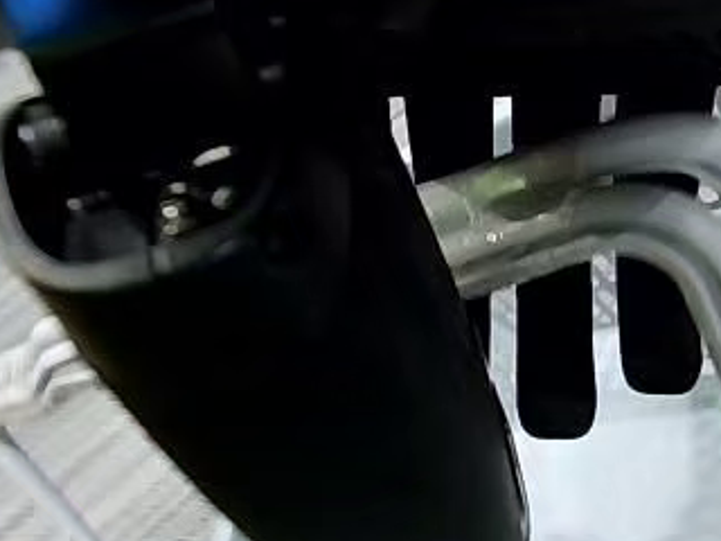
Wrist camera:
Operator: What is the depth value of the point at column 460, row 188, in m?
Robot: Depth: 0.084m.
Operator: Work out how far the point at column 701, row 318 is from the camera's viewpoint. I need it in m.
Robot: It's 0.081m away.
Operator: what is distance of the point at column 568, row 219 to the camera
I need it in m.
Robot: That's 0.080m.
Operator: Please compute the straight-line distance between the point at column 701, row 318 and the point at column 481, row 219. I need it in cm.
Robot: Looks like 3.1cm.
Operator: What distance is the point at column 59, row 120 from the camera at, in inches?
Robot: 2.8in from the camera.
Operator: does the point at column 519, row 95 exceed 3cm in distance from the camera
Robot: yes
